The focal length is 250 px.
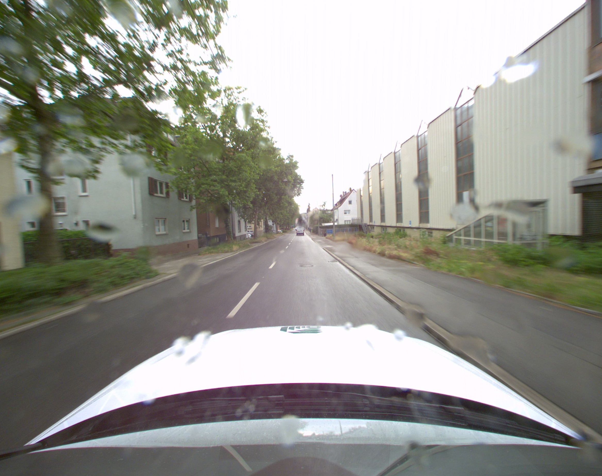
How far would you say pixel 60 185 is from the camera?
1784cm

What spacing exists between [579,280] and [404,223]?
23.3m

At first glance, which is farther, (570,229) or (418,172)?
(418,172)

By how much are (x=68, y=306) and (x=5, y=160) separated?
32.1ft

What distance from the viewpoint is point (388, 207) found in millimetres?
32642

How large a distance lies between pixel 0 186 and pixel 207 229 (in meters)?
21.8

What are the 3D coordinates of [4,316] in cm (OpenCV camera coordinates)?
(-508, 132, 423)

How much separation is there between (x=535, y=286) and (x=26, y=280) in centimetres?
1025

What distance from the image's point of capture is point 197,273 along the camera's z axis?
971cm

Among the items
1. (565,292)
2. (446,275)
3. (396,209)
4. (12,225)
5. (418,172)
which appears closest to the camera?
(565,292)

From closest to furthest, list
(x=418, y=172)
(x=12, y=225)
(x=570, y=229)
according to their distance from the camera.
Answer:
1. (x=12, y=225)
2. (x=570, y=229)
3. (x=418, y=172)

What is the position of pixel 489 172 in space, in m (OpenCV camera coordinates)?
(11.40, -3.96, 15.19)

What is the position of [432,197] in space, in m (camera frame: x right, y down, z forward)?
(11.44, -3.46, 21.79)

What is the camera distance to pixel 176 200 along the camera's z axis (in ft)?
76.7

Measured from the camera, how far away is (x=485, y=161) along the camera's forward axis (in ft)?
50.7

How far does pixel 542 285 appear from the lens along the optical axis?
508 centimetres

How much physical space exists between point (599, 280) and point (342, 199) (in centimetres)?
6765

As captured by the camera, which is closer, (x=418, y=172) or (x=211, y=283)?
(x=211, y=283)

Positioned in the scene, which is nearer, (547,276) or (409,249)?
(547,276)

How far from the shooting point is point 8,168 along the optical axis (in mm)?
10098

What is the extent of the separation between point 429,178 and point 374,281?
61.5 ft

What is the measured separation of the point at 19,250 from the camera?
10.4m

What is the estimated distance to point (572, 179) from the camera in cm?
1008
